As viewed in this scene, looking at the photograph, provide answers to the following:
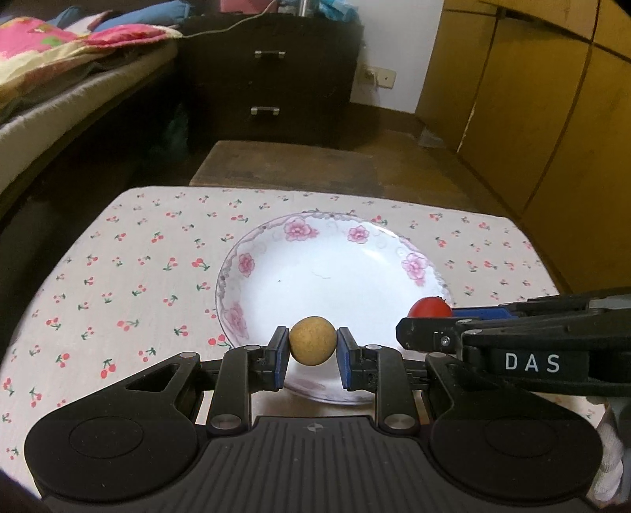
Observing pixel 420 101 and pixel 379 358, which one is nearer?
pixel 379 358

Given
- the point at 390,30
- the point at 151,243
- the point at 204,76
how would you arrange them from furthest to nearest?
the point at 390,30 > the point at 204,76 > the point at 151,243

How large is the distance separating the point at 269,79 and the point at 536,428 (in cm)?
99.0

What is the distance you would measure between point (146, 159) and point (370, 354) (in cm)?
72.4

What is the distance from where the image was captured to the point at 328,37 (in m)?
0.708

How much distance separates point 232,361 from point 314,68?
94.8 cm

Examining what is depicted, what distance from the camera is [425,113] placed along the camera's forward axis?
1178 mm

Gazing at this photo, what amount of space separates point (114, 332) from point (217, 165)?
29.5cm

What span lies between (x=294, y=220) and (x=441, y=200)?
32.45 inches

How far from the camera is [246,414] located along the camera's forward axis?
0.065 m

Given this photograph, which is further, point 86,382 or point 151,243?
point 151,243

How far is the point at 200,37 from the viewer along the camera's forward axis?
2.094 ft

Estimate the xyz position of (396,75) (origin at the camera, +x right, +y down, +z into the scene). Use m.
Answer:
(0.376, -0.898, 1.134)

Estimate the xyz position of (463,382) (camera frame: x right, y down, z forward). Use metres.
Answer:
(0.045, 0.035, 0.077)

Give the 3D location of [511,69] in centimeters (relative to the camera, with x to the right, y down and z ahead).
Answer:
(62.5, -63.0, 62.3)

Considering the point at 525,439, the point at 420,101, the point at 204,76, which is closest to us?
the point at 525,439

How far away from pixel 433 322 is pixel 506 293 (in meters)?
0.210

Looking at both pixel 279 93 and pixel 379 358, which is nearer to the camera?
pixel 379 358

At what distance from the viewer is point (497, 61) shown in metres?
0.672

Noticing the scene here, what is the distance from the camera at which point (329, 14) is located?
26.84 inches

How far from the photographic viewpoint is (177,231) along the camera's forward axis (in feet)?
0.964

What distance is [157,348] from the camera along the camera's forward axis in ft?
0.639

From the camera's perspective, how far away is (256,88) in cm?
80.2
